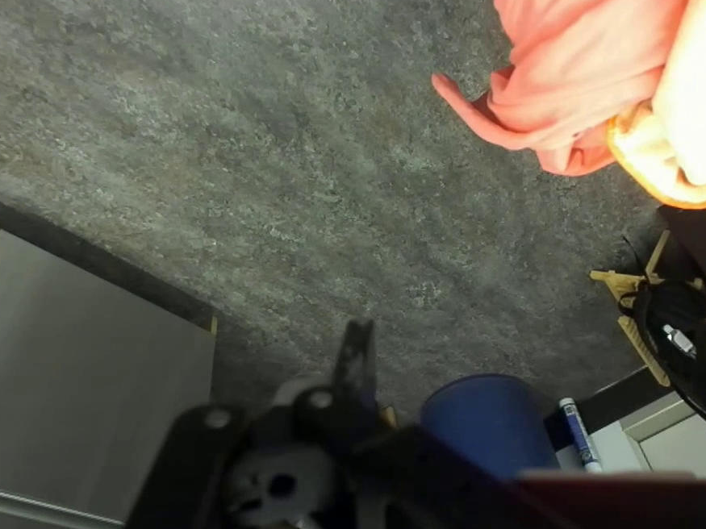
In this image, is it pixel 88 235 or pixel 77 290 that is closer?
pixel 77 290

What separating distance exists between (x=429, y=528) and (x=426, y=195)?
166.9 cm

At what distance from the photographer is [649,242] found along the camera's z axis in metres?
1.910

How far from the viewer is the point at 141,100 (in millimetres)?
1463

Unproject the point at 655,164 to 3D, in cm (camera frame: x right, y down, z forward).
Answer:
(18.5, -6.1, 34.5)

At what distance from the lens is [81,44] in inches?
53.54

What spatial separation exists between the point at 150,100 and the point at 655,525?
1.537 m

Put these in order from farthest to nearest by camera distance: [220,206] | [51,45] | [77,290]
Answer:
[220,206], [77,290], [51,45]

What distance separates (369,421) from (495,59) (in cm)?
146.7

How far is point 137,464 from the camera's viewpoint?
56.64 inches

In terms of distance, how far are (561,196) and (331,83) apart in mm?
779

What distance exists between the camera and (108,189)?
1.633 meters

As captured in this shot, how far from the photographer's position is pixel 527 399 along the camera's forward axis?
7.891 ft

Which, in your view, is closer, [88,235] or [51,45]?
[51,45]

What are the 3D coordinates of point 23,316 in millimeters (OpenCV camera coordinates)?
(-746, 119, 1443)

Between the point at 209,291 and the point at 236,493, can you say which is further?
the point at 209,291

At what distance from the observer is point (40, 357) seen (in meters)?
1.407

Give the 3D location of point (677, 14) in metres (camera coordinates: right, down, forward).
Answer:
(0.167, -0.130, 0.290)

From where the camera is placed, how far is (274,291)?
196.0cm

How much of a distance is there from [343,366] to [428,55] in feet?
4.596

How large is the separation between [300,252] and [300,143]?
0.395m

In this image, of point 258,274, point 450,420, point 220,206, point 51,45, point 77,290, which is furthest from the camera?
point 450,420

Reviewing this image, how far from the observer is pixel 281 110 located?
150.3 cm
